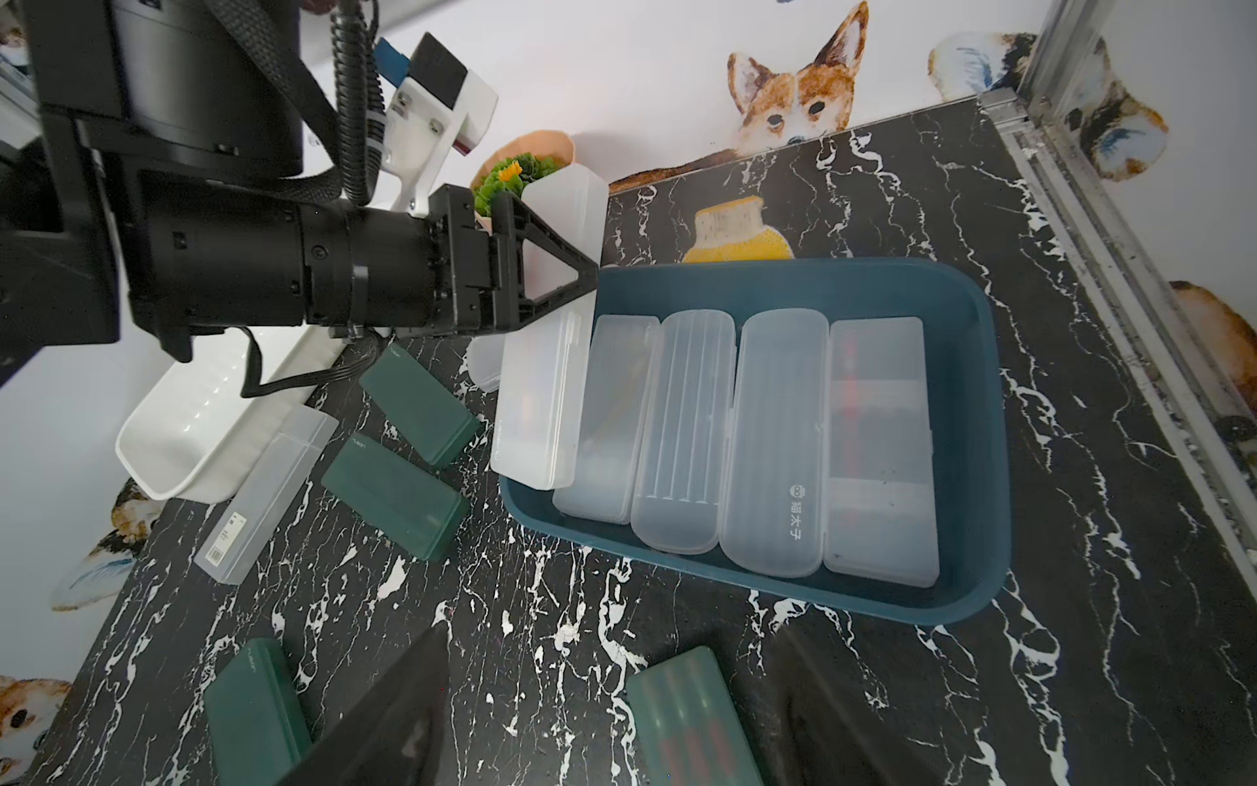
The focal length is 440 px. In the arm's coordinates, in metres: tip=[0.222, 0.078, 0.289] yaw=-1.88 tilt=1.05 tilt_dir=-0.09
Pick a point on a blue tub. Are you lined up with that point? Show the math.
Blue tub: pixel (969, 421)
Where the gripper would land if lowered straight down: (744, 675)
Error right in the picture ≈ 0.174 m
Error up in the picture ≈ 0.139 m
Picture right, in the arm's axes = (cos(yaw), sin(yaw)) = (cos(-1.88), sin(-1.88)) = (-0.304, -0.953)
Picture up, in the arm's axes = (-sin(yaw), cos(yaw)) = (0.953, -0.304)
Move = error right × picture right + error up × picture up = 0.174 × (-0.304, -0.953) + 0.139 × (0.953, -0.304) = (0.080, -0.208) m
Target = tip + move = (0.222, 0.078) + (0.080, -0.208) = (0.302, -0.130) m
Length of the move = √(0.080² + (-0.208)²) = 0.223 m
Lined up (within 0.02 m)? 0.223 ≥ 0.02, so no
